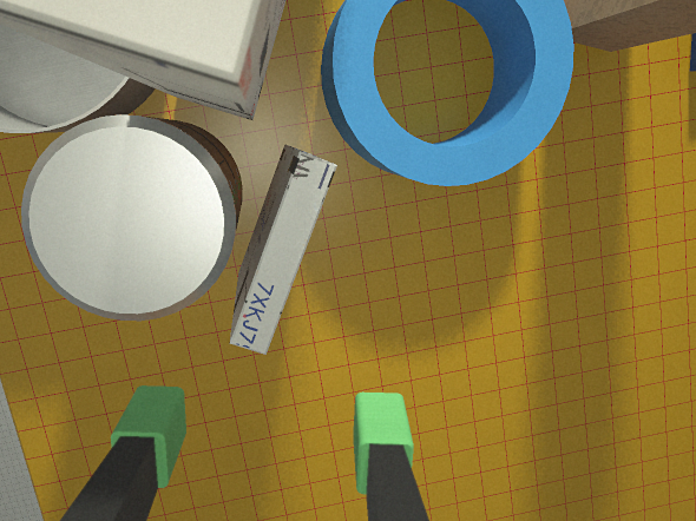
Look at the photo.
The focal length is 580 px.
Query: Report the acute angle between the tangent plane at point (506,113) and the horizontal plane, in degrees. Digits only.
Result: 90
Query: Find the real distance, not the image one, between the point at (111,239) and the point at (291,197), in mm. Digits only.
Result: 65
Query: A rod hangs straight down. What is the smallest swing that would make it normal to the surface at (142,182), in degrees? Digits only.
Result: 0
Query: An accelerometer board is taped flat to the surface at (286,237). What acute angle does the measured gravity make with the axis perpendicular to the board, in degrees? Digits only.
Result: 0
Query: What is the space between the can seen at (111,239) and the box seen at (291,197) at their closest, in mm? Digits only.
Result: 10
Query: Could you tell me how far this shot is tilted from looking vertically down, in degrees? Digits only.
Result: 15
